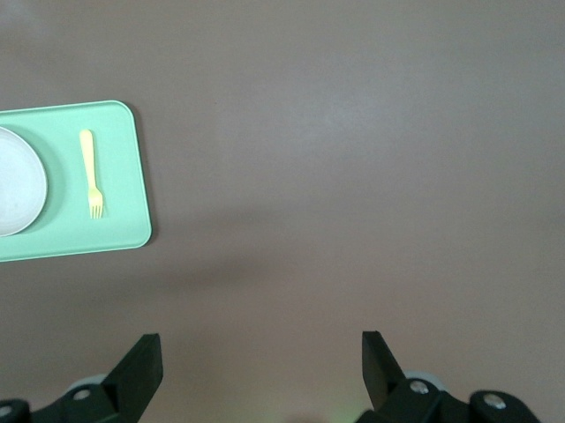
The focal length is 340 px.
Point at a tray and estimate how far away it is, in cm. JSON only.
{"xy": [64, 231], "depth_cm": 62.8}
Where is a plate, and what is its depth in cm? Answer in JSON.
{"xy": [22, 172], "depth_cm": 60.6}
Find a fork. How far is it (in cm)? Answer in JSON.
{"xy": [86, 143], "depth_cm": 60.2}
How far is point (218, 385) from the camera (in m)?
0.685
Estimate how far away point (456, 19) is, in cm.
58.4
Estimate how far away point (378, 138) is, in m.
0.614
